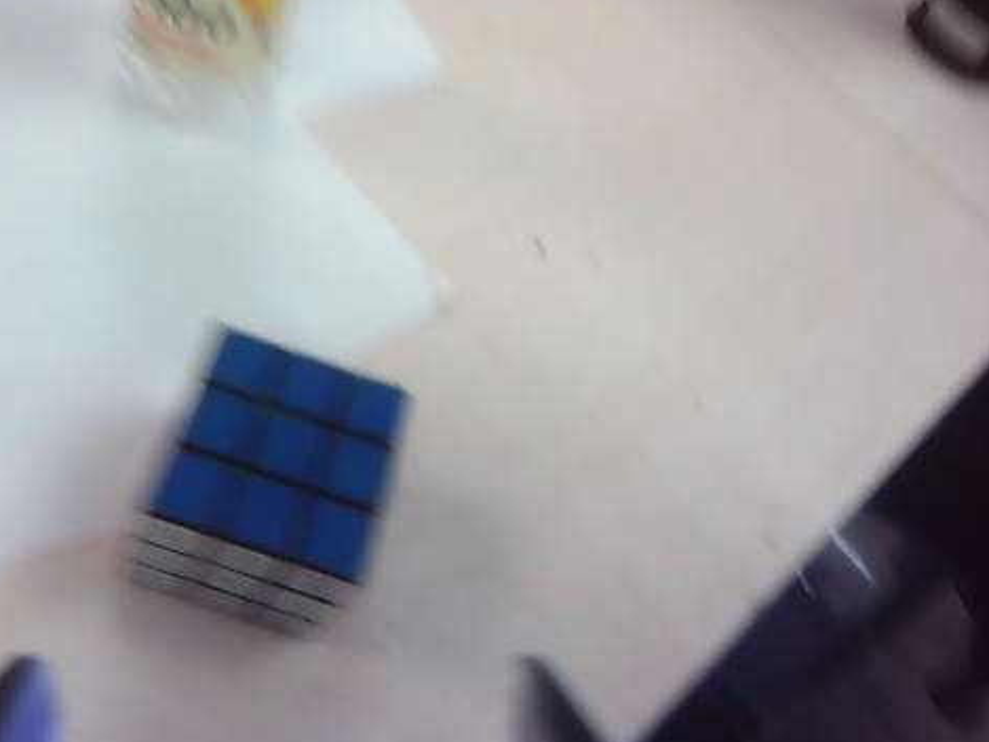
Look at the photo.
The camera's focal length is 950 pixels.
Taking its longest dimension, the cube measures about 76 millimetres.
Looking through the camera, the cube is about 234 millimetres away.
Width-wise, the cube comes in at 53 millimetres.
